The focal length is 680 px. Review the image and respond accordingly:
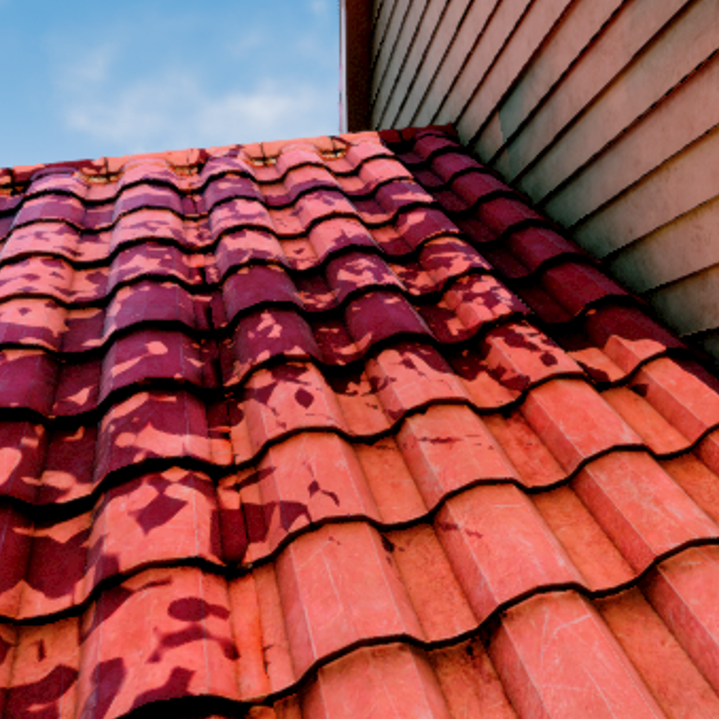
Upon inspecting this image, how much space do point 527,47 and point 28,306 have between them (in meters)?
2.94

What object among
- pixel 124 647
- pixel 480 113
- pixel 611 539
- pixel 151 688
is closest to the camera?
pixel 151 688

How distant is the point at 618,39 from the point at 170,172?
293 cm

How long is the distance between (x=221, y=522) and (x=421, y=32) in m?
4.58

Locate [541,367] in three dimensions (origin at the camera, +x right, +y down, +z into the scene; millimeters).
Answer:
(727, 29, 2631)

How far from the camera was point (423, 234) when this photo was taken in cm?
361

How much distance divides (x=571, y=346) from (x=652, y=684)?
1494 mm

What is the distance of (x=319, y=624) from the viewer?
1839 mm

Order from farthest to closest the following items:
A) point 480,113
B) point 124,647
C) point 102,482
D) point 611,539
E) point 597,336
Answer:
point 480,113 > point 597,336 > point 102,482 > point 611,539 > point 124,647

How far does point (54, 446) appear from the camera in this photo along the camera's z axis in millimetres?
2564

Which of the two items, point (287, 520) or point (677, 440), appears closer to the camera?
point (287, 520)

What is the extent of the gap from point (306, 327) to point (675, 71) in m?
1.88

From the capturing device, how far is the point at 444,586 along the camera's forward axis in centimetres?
200

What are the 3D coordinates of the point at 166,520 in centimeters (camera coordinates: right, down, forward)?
(-57, 48, 214)

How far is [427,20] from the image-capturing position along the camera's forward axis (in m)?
5.20

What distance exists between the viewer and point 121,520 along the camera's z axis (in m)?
2.17

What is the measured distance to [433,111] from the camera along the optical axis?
5412 mm

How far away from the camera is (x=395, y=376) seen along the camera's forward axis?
2671 mm

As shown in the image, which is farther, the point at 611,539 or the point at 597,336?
the point at 597,336

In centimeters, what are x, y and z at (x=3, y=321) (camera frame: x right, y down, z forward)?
(-152, -17, 306)

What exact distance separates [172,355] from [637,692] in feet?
6.68

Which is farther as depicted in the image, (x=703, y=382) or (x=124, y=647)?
(x=703, y=382)

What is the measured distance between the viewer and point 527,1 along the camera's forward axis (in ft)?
11.9
